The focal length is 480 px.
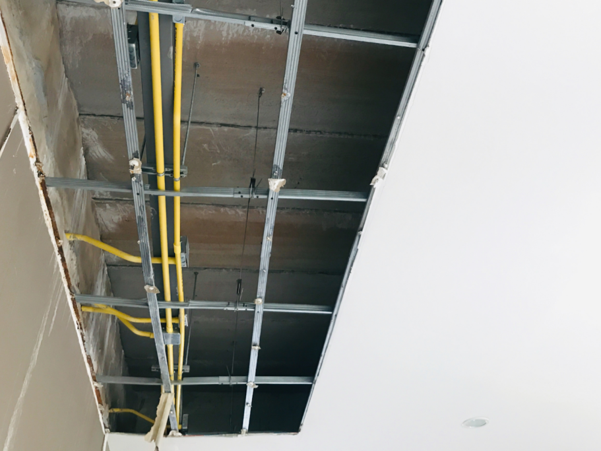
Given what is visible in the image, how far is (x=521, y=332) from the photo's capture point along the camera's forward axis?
2.62 meters

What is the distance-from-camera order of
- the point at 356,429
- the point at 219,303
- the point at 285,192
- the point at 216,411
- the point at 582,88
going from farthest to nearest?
the point at 216,411 > the point at 356,429 > the point at 219,303 > the point at 285,192 > the point at 582,88

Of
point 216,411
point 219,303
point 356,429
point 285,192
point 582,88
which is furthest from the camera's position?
point 216,411

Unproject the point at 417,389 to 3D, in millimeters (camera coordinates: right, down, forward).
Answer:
(728, 1018, 2984)

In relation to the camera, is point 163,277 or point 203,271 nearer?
point 163,277

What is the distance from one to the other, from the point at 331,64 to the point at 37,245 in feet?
5.12

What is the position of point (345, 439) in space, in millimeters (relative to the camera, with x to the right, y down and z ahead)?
(317, 1506, 3405)

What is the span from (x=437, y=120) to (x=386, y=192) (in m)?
0.37

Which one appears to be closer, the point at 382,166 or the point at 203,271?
the point at 382,166

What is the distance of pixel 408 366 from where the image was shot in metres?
2.82

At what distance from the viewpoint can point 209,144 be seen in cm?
267

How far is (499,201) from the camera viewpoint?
2041mm

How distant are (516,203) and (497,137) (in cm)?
35

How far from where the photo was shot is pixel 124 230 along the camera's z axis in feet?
10.2

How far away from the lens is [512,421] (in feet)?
10.7

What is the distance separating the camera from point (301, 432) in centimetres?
335

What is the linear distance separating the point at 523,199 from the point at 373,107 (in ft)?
2.91

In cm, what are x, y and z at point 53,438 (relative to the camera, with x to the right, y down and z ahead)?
(-123, 107, 246)

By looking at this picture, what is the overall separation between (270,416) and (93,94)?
3.44 meters

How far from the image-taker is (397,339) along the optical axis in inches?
104

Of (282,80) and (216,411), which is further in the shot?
(216,411)

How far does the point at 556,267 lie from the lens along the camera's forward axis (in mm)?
2309

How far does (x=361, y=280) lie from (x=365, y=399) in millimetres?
1112
